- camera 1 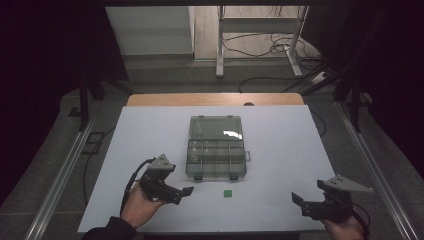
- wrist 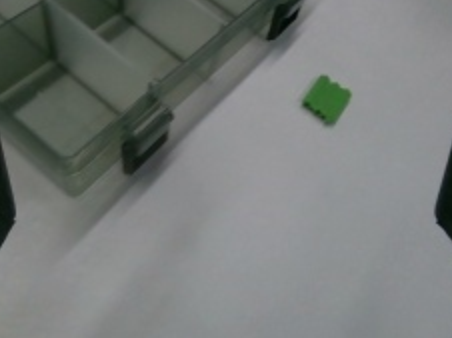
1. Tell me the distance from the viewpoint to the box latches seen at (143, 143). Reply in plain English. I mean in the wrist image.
Somewhere near 17.9cm.
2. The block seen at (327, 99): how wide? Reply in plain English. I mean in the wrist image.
Maybe 2.2cm.
